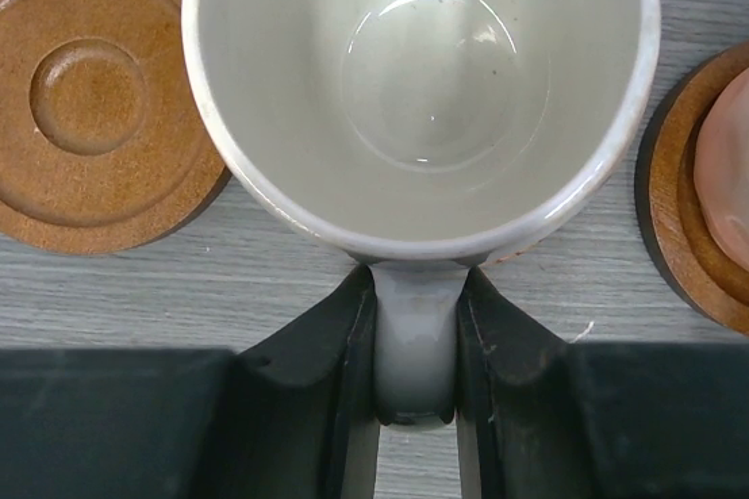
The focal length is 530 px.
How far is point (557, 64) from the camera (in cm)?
13.1
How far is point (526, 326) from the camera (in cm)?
9.0
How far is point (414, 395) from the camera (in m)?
0.107
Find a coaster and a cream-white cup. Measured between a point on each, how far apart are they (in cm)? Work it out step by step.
Coaster: pixel (110, 158), depth ~ 18.2 cm
Cream-white cup: pixel (422, 45), depth ~ 16.5 cm
Offset in the image plane ~ 11.3 cm
Depth offset = 18.2 - 16.5 = 1.7 cm
Distance = sqrt(offset in the image plane**2 + depth offset**2) = sqrt(11.3**2 + 1.7**2) = 11.4 cm
